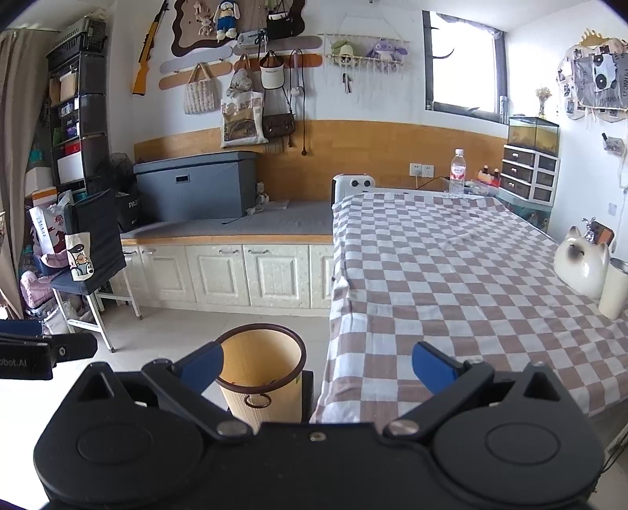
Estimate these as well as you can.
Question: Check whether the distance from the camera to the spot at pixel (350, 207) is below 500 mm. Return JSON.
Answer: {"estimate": false}

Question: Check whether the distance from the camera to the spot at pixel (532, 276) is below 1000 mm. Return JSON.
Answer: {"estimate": true}

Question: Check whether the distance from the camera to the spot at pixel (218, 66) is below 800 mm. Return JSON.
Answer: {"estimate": false}

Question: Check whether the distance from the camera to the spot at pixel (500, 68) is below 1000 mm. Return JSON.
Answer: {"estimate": false}

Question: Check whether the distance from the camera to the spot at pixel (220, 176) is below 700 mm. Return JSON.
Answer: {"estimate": false}

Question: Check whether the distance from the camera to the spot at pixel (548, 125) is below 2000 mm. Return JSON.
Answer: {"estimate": true}

